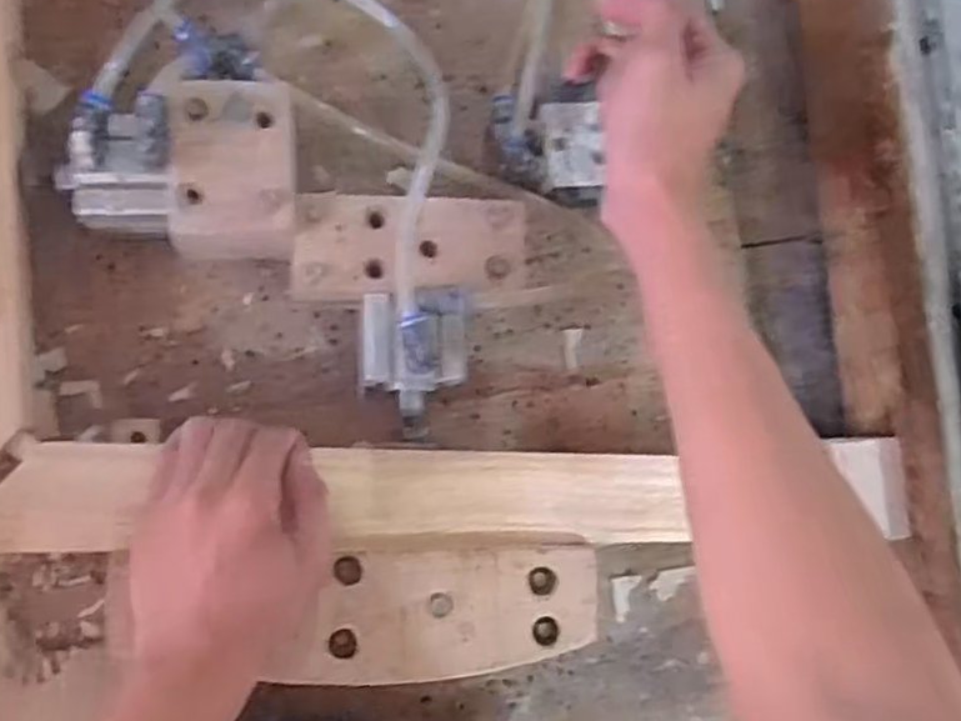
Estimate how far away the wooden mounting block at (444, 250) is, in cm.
45.6
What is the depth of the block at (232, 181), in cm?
43.9
